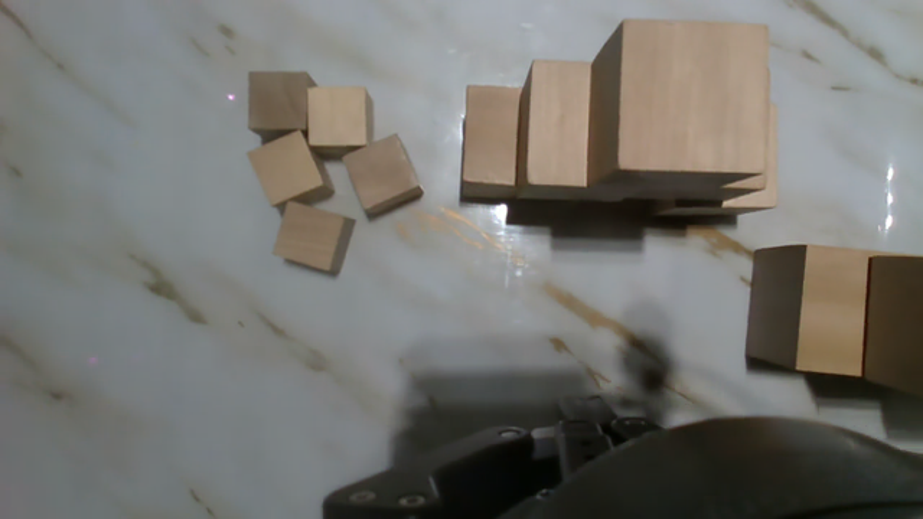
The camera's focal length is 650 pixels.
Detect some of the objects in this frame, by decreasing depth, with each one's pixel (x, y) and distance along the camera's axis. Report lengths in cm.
small wooden cube: [339, 118], 32.8 cm
small wooden cube: [286, 169], 32.8 cm
small wooden cube: [277, 101], 32.8 cm
small wooden cube: [309, 237], 32.8 cm
small wooden cube: [382, 175], 32.7 cm
large wooden block: [766, 198], 31.2 cm
large wooden block: [492, 113], 30.9 cm
large wooden block: [808, 303], 30.3 cm
large wooden block: [894, 316], 28.4 cm
large wooden block: [554, 108], 26.2 cm
large wooden block: [690, 98], 21.6 cm

